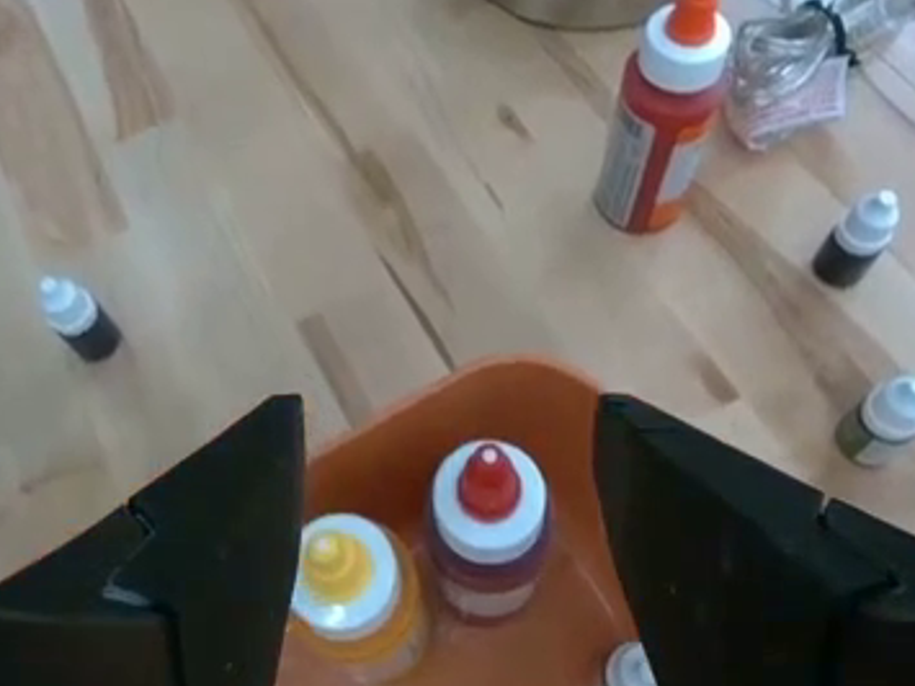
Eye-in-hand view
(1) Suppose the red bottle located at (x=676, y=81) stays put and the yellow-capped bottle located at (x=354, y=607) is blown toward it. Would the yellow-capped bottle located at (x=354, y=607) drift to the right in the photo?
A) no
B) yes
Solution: B
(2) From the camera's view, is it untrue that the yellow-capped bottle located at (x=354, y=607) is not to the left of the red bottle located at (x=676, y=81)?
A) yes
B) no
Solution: A
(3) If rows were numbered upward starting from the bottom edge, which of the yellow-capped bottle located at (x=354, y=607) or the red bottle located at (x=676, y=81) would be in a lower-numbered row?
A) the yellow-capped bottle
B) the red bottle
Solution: A
